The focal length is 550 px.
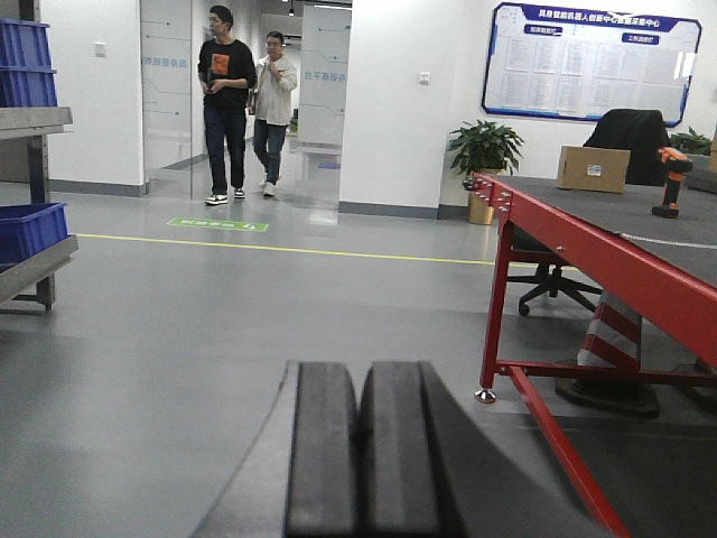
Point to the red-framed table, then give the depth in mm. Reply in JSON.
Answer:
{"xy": [560, 240], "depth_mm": 1403}

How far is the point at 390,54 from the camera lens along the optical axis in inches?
182.83

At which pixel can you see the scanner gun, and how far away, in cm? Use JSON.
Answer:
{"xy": [672, 181], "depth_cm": 144.5}

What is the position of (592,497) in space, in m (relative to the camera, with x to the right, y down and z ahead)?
(0.542, 0.573, 1.293)

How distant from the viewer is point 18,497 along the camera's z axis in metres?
1.330

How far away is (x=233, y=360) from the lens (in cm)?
208.6

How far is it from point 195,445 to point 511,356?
1336 millimetres

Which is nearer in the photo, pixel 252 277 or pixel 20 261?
pixel 20 261

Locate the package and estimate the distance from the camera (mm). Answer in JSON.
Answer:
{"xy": [594, 168], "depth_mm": 1921}

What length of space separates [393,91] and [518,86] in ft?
3.779

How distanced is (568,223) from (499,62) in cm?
393.7

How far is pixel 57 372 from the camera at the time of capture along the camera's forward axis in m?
1.905

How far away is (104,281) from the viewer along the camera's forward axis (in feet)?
9.194

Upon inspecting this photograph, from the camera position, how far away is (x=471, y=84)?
4934 mm

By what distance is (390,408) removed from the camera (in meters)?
0.094

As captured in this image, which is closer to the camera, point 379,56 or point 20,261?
point 20,261

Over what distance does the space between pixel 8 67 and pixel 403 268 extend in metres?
2.264

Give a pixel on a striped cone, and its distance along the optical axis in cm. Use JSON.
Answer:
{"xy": [611, 342], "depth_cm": 196.9}

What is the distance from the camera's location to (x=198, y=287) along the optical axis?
110.93 inches

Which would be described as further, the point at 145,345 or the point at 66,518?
the point at 145,345

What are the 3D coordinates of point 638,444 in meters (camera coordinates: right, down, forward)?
(0.892, 0.617, 1.776)
